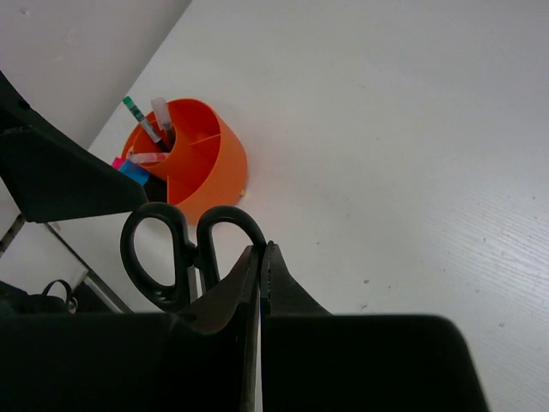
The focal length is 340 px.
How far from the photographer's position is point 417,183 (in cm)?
38.2

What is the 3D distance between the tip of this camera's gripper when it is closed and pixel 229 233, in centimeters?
30.3

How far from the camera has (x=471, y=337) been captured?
0.32 m

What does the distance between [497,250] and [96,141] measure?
626 mm

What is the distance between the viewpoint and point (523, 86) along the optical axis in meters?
0.37

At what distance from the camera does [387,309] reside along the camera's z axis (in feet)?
1.16

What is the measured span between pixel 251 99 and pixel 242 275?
439mm

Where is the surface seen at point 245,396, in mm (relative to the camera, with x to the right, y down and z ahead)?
(-6, 40, 71)

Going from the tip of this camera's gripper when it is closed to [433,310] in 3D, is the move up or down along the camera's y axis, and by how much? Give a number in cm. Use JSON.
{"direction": "down", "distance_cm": 8.3}

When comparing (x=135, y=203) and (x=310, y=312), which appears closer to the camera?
(x=310, y=312)

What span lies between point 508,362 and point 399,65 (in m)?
0.35

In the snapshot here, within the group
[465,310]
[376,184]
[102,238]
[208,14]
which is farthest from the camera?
[208,14]

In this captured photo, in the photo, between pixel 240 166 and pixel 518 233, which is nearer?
pixel 518 233

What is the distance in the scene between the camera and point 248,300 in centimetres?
8.6

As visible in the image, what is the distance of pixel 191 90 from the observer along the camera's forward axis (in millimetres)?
554

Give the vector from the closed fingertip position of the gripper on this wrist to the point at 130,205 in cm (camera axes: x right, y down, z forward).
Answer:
(-7.7, -2.1, 4.1)

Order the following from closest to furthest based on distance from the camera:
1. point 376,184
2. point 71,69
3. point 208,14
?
point 376,184, point 71,69, point 208,14

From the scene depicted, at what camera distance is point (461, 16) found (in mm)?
424

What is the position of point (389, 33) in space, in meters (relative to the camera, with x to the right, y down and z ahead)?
(0.152, -0.235, 0.453)

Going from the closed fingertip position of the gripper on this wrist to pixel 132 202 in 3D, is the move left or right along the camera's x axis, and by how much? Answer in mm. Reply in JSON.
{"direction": "left", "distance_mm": 75}

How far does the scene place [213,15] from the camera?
593 mm

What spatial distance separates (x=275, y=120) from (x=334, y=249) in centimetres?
20.2

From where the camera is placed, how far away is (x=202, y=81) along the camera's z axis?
0.55 metres

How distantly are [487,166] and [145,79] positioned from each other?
1.825ft

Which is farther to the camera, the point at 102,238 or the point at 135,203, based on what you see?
the point at 102,238

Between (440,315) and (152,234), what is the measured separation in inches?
15.20

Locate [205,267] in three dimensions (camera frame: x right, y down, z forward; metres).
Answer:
(-0.031, 0.026, 0.148)
